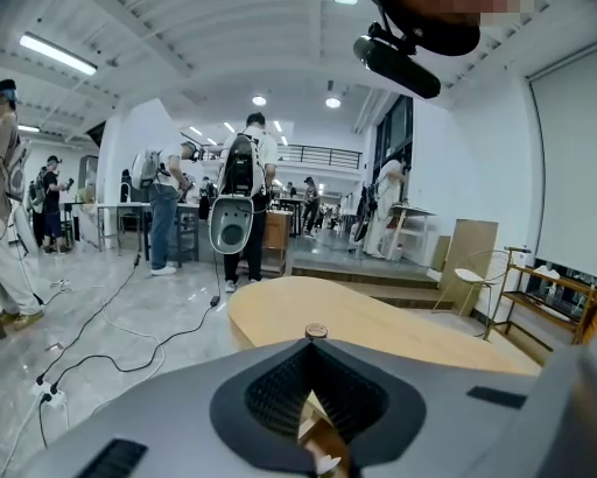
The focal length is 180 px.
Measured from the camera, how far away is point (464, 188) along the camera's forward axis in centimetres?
160.0

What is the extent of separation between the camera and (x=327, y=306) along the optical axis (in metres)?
0.569

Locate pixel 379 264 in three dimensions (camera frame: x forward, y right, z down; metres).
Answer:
(2.085, 1.029, 0.311)

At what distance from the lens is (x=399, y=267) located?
6.764 ft

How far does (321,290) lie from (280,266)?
1.216 m

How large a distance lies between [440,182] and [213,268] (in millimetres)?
3360

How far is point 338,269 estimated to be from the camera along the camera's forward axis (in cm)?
189.9

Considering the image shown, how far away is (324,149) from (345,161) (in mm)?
918

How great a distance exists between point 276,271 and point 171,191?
55.21 inches

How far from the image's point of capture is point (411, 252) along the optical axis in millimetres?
2455

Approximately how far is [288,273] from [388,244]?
1486mm

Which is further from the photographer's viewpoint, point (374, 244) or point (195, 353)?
point (374, 244)

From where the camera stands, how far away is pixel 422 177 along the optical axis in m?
2.562

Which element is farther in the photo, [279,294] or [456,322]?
[456,322]

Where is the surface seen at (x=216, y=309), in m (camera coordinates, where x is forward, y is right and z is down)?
(1.232, -0.638, 0.531)

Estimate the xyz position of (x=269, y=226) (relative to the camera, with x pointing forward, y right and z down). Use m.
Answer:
(1.780, -0.289, -0.125)

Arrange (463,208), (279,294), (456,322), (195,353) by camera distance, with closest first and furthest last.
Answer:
(279,294) < (195,353) < (456,322) < (463,208)

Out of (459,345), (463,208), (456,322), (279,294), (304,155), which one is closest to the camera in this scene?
(459,345)

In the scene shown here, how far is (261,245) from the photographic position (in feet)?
5.369

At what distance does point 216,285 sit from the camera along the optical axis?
65.34 inches

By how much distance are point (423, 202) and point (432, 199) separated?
0.727 feet

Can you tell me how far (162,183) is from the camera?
155.1 cm

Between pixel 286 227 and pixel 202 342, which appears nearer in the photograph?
pixel 202 342
